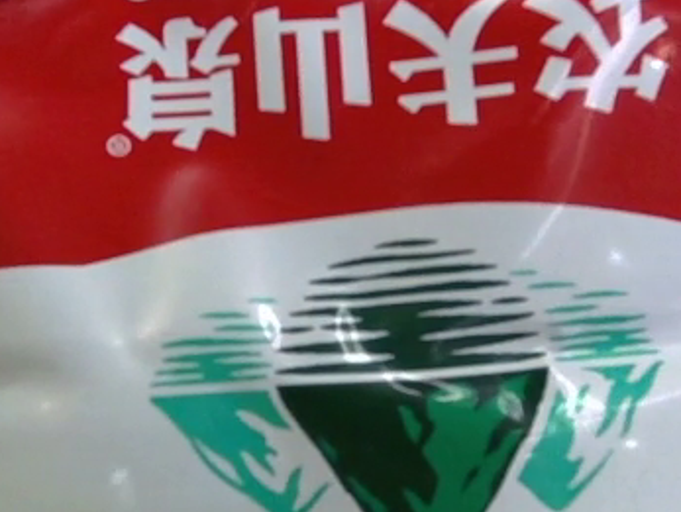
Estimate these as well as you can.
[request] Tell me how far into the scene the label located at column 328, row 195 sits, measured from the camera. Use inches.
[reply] 2.3
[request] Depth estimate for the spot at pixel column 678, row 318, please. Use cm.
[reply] 6.0
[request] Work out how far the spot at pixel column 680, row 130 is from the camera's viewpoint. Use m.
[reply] 0.058
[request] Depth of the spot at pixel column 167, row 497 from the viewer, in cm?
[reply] 6.0
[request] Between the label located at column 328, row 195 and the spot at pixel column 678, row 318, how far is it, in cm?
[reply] 2.9
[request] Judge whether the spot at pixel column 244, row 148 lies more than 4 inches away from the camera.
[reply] nope
